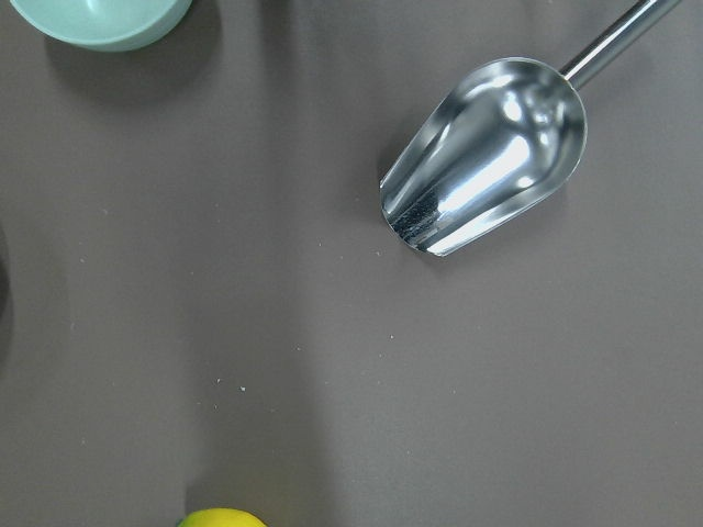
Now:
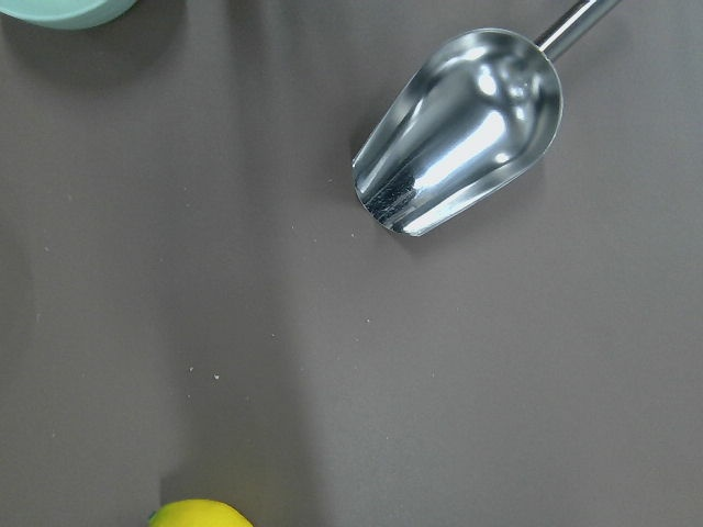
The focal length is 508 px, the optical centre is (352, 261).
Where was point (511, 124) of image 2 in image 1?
[535, 149]
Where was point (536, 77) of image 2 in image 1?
[561, 104]
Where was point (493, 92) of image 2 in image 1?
[518, 118]
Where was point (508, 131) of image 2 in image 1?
[532, 156]
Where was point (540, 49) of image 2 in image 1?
[565, 78]
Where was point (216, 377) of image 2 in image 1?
[243, 388]
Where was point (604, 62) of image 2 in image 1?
[627, 89]
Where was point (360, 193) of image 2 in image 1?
[387, 214]
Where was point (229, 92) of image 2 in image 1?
[261, 113]
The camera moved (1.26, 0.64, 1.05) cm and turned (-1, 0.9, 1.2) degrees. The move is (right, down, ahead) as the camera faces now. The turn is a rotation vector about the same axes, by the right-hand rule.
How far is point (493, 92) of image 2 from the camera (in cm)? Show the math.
In image 1: (518, 118)
Lens distortion: small
Corrected for the turn = (518, 118) rotated by (1, -0.9, -1.2) degrees = (507, 106)
Shift in x = 507 - 493 = 14 px
Pixels from centre = 507 - 352 = 155 px
Depth = (focal length × move right - pixels from centre × move ahead) / shift = (508 × 1.26 - 155 × 1.05) / 14 = (640.08 - 162.75) / 14 = 477.33 / 14 = 34.1 cm
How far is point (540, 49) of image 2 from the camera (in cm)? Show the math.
In image 1: (565, 78)
Lens distortion: small
Corrected for the turn = (565, 78) rotated by (1, -0.9, -1.2) degrees = (553, 65)
Shift in y = 65 - 49 = 16 px
Pixels from centre = 65 - 261 = -196 px
Depth = (focal length × move down - pixels from centre × move ahead) / shift = (508 × 0.64 - (-196) × 1.05) / 16 = (325.12 - (-205.8)) / 16 = 530.92 / 16 = 33.2 cm
